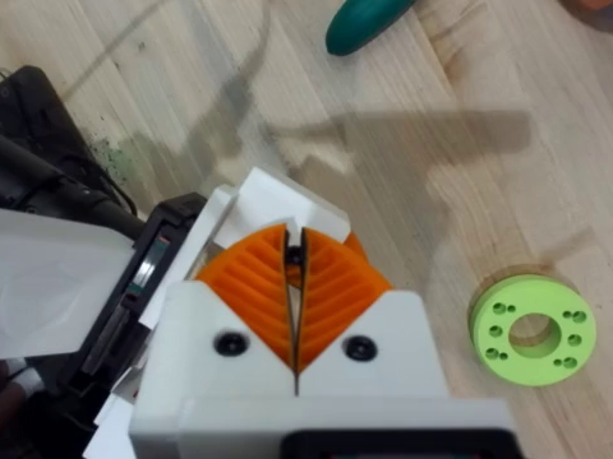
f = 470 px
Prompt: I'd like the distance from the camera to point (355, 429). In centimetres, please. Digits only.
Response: 9

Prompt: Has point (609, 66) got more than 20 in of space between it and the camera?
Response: No

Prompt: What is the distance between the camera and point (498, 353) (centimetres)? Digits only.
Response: 38

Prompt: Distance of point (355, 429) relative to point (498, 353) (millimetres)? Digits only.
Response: 327

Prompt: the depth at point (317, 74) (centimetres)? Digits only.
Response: 37

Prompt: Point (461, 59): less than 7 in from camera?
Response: No

